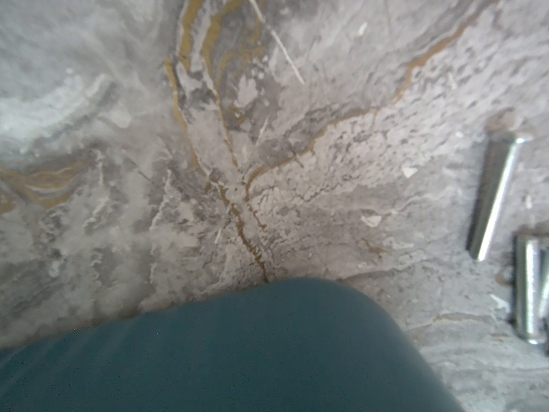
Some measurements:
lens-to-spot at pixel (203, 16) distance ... 0.06 m.
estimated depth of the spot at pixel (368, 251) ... 0.09 m.
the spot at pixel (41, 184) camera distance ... 0.08 m.
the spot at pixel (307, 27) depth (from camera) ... 0.07 m.
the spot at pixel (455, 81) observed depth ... 0.07 m.
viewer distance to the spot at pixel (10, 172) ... 0.07 m.
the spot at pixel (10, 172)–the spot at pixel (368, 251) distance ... 0.13 m.
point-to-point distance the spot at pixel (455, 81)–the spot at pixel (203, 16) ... 0.08 m.
